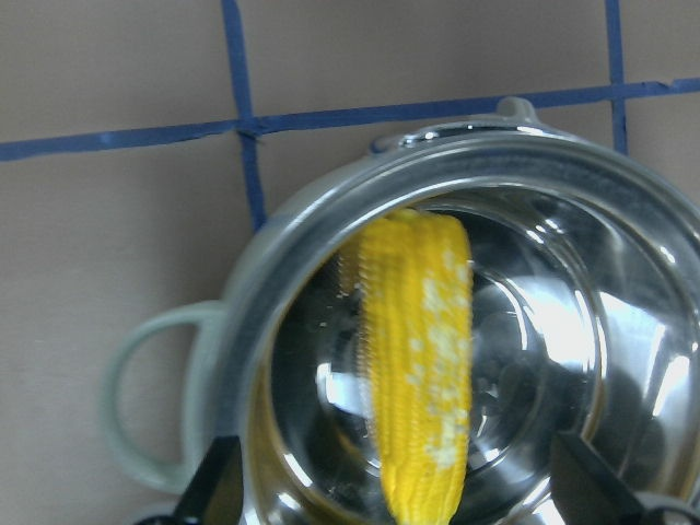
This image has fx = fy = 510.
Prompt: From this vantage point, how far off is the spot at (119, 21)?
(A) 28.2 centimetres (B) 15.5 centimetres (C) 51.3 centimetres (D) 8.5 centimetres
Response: A

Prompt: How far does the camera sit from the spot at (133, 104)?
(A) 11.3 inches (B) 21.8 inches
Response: A

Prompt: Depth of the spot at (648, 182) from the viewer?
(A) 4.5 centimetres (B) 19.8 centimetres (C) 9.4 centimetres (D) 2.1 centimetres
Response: B

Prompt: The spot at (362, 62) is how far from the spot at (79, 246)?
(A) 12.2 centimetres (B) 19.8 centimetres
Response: B

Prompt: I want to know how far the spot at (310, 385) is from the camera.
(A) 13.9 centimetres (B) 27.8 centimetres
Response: B

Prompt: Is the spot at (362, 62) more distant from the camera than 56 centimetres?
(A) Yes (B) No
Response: B

